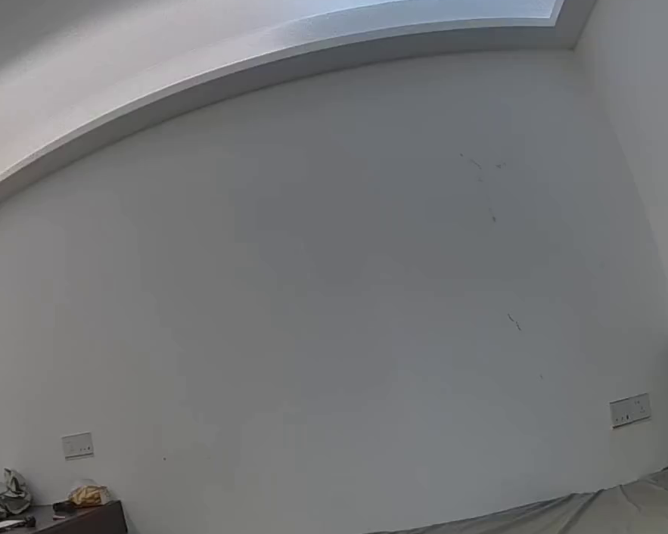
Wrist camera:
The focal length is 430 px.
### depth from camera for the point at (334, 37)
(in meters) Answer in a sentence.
Seen from the camera, the point at (334, 37) lies at a depth of 1.707 meters.

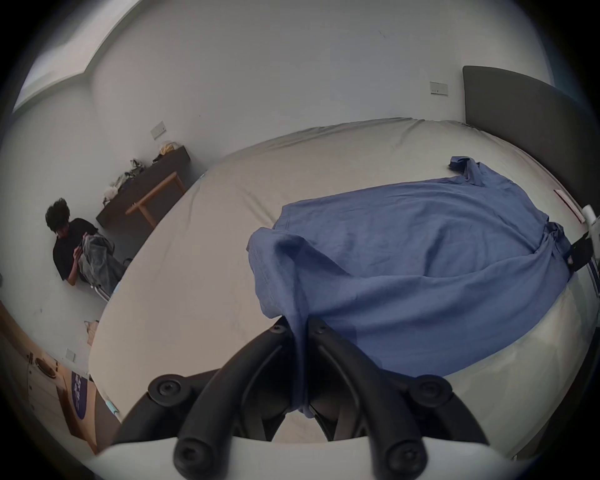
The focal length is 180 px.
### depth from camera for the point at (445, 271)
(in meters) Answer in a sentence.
Seen from the camera, the point at (445, 271) lies at a depth of 0.195 meters.

